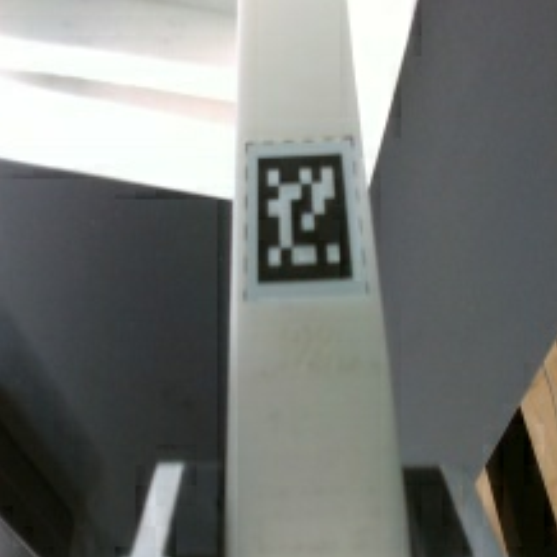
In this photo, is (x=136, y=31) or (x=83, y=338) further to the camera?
(x=83, y=338)

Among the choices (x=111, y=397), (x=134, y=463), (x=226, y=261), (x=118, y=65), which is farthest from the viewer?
(x=134, y=463)

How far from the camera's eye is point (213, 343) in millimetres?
253

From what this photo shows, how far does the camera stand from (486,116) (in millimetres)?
197

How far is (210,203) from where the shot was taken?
0.207m

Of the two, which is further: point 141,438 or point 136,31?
point 141,438

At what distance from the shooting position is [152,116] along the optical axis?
0.153m

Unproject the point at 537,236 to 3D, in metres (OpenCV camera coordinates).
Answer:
(0.151, -0.014, 0.234)

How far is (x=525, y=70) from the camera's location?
0.188 metres

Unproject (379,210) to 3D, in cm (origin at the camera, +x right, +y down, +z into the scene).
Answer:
(5.5, -2.1, 21.8)

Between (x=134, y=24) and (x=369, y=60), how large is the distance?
8.9 cm

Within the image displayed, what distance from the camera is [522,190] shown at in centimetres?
21.9

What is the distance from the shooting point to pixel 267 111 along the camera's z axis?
90 mm

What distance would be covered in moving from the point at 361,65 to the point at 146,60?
79mm

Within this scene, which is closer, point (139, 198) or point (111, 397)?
point (139, 198)

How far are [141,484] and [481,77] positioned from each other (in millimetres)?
280

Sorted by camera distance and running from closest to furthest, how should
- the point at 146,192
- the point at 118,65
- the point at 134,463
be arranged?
the point at 118,65
the point at 146,192
the point at 134,463

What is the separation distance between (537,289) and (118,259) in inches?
9.95

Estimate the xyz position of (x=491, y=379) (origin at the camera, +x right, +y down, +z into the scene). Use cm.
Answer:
(15.4, 4.1, 29.2)

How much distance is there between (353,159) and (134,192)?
0.479 feet

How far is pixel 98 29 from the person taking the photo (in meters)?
0.148

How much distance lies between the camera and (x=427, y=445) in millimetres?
325
